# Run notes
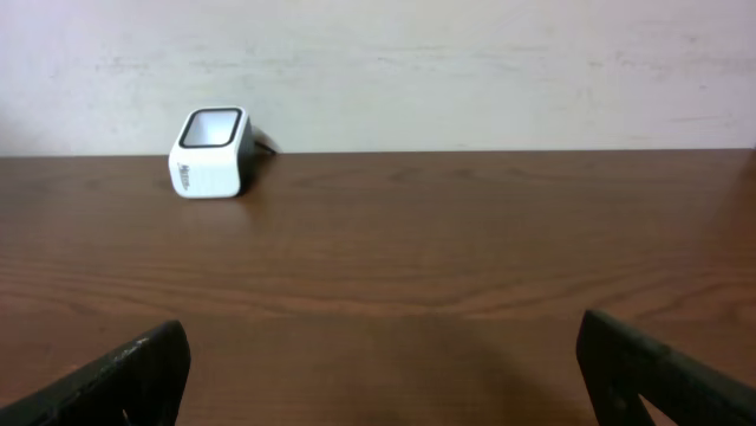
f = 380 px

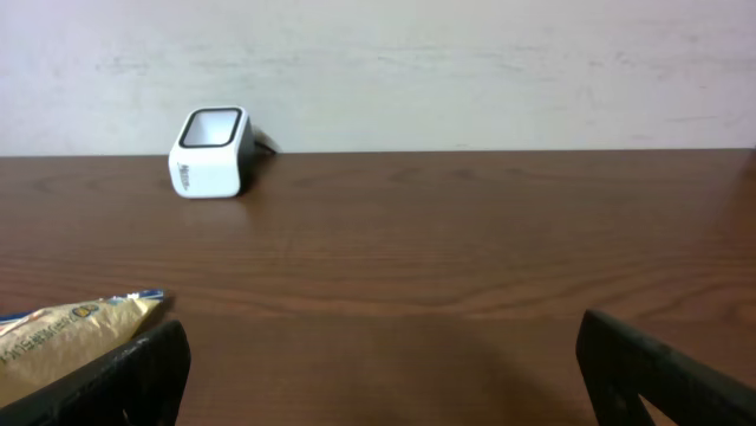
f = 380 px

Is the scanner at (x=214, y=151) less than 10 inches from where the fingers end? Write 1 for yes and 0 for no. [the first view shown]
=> 0
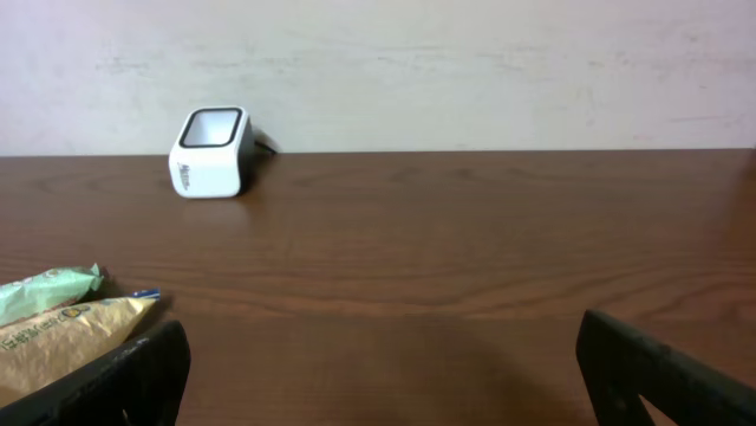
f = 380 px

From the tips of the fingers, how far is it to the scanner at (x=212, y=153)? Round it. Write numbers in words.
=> seventeen inches
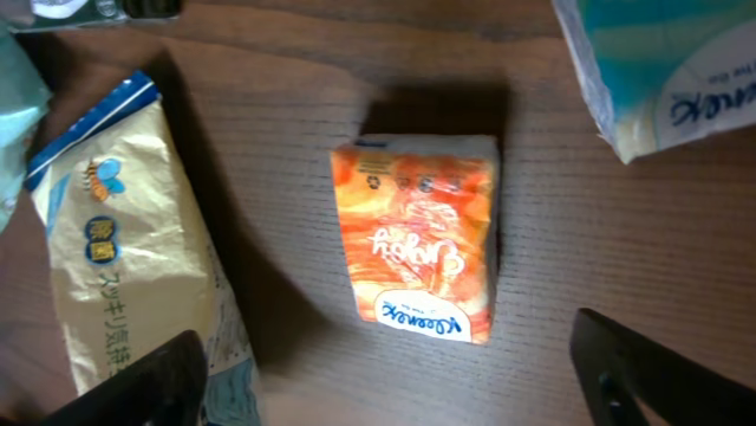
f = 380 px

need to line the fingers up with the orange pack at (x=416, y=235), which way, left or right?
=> right
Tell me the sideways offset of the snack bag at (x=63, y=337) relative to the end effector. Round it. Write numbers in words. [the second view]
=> eight inches to the left
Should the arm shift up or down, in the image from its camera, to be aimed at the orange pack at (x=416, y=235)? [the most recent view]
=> up
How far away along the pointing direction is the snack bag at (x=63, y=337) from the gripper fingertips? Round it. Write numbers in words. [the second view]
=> five inches
